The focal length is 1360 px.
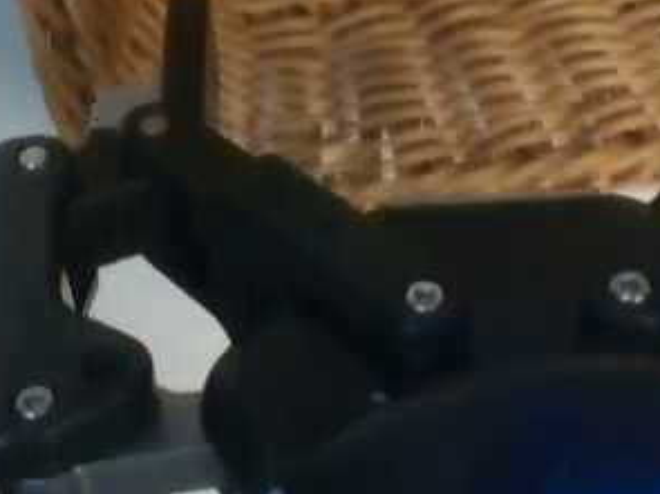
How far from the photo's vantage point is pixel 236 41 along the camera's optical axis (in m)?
0.34

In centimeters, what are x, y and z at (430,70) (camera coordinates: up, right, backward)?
(4.3, 2.4, -32.9)

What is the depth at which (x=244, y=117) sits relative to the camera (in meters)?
0.32

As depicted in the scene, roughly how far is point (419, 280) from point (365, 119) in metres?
0.19

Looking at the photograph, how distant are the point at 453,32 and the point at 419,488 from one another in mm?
232

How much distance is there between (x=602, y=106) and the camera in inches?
12.59

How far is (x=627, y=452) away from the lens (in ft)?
0.37

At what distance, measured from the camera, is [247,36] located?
336 mm

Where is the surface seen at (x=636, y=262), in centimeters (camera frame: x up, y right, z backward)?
(-0.1, 3.0, -13.7)

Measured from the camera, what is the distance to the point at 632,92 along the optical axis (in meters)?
0.32

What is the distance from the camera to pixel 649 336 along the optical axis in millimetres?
131

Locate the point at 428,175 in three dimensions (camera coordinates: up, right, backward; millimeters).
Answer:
(16, 23, -312)

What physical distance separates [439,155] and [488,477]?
206 mm

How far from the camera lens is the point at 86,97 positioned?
0.28 meters

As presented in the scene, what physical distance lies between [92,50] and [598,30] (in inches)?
5.01

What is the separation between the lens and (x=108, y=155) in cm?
18.0
